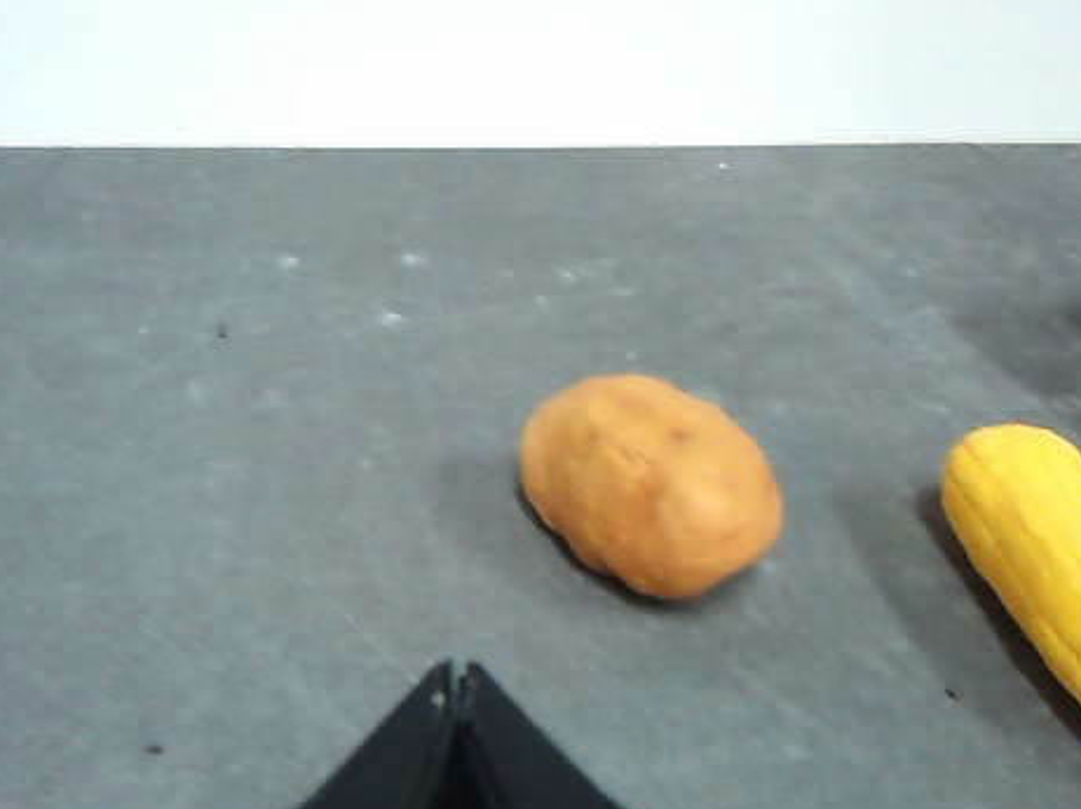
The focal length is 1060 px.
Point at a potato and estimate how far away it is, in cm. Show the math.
Pixel: (660, 493)
Edges: (574, 552), (723, 412)
Size in the image = sqrt((723 - 574)^2 + (552 - 412)^2) = 204 px
True size ≈ 6.2 cm
Depth = focal length * true size / size in the image = 1060 * 6.2 / 204 = 32.2 cm
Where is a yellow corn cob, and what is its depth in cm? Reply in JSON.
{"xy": [1072, 566], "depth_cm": 29.4}
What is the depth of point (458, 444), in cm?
40.3
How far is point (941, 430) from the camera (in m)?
0.425
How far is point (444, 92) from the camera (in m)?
0.705
